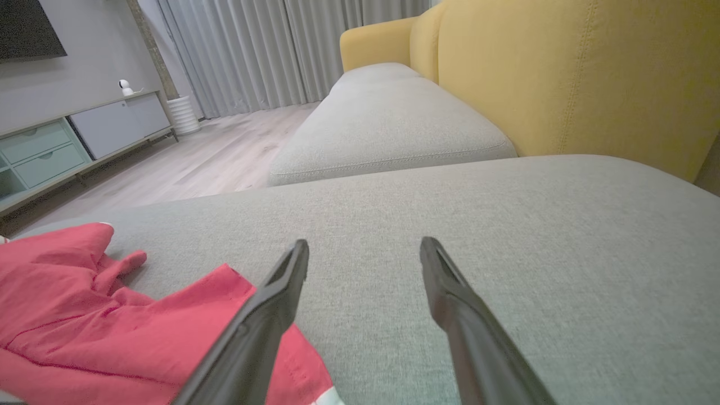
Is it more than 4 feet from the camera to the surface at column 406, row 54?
Yep

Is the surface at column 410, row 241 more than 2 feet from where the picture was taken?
Nope

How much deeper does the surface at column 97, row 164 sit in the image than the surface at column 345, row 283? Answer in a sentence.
Behind the surface at column 345, row 283, at a greater camera distance, sits the surface at column 97, row 164, by 5.5 feet.

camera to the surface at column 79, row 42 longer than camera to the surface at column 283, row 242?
Yep

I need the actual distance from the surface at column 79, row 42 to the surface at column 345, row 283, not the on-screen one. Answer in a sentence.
As the crow flies, the surface at column 79, row 42 to the surface at column 345, row 283 is 10.8 feet.

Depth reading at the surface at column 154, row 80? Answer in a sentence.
The surface at column 154, row 80 is at a depth of 9.1 feet.

